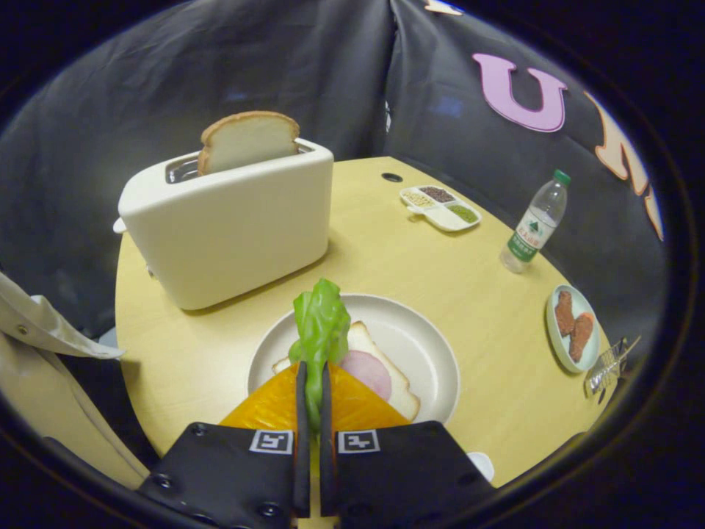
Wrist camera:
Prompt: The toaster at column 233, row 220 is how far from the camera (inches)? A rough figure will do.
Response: ~7 inches.

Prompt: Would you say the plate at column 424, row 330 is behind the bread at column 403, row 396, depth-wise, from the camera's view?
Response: Yes.

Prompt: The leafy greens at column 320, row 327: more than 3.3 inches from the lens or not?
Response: Yes.

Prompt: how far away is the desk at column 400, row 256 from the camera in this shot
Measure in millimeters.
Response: ~367 millimeters.

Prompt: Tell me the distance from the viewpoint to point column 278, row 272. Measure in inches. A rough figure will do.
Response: ~11 inches.

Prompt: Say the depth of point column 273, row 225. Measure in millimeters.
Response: ~220 millimeters.

